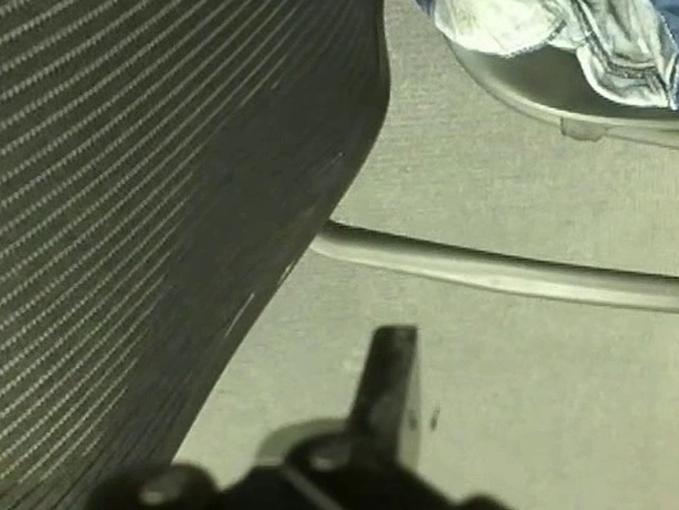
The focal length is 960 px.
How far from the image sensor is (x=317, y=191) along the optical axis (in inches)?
23.25

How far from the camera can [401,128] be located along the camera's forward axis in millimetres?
1406

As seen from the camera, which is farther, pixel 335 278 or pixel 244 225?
pixel 335 278

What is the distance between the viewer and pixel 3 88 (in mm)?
366

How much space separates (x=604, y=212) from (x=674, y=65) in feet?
2.831

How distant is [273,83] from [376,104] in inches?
5.18

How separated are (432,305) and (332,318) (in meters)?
0.189

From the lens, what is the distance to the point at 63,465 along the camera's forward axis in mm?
459

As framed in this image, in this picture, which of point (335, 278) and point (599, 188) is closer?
point (599, 188)

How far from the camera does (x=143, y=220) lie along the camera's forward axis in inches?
18.33

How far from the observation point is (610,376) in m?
1.799

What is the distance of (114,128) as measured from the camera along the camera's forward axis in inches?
16.76

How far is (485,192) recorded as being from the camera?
147.8 cm

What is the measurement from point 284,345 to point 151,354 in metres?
1.371

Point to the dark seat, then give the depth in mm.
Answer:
(550, 84), 727 mm

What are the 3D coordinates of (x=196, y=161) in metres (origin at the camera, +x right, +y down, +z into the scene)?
(-0.068, -0.046, 0.488)

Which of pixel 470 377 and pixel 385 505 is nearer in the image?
pixel 385 505

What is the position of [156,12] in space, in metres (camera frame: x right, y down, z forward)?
(-0.076, -0.103, 0.423)
